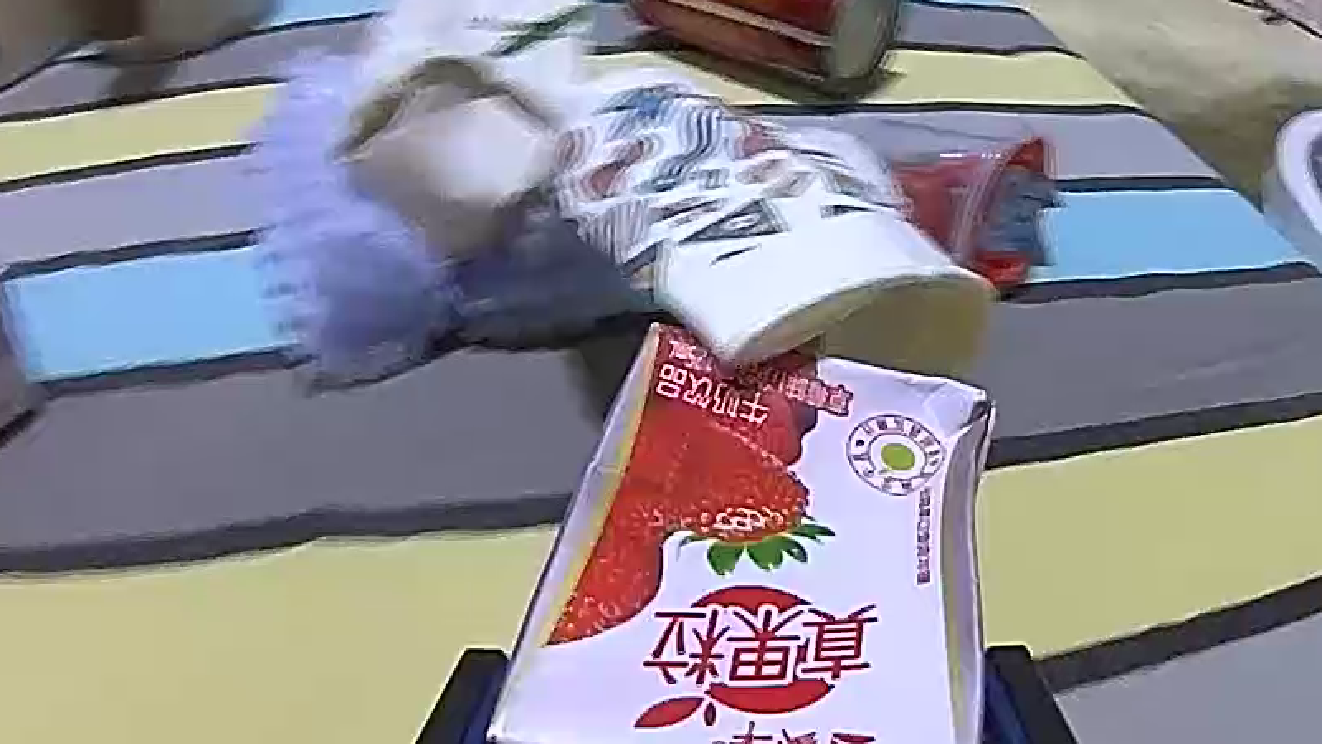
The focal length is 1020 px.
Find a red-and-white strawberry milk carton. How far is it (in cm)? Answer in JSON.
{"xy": [747, 660], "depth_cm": 10.6}
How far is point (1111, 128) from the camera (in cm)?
33.1
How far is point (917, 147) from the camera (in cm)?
29.9
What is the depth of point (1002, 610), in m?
0.171
